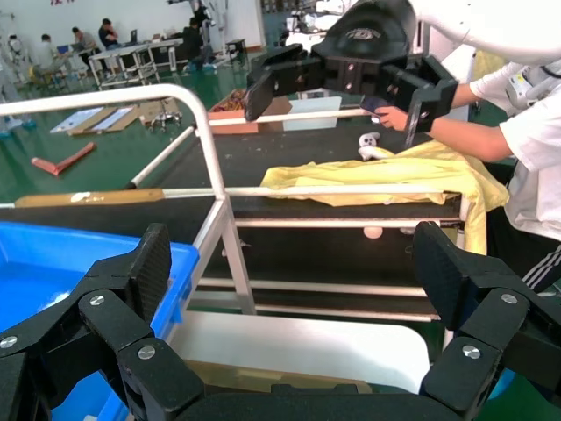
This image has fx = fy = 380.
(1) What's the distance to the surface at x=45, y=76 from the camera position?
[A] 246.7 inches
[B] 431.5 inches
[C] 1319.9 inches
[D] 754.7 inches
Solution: [A]
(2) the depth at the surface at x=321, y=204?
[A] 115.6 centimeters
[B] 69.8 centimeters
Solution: [A]
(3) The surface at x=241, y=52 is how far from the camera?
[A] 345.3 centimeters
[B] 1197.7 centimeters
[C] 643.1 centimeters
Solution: [C]
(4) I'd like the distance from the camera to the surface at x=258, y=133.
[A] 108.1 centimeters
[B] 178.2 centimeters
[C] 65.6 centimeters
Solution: [B]
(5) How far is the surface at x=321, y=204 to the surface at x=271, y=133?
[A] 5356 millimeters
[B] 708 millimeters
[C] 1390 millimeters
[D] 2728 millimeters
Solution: [B]
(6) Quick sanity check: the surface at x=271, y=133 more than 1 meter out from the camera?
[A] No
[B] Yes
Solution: [B]
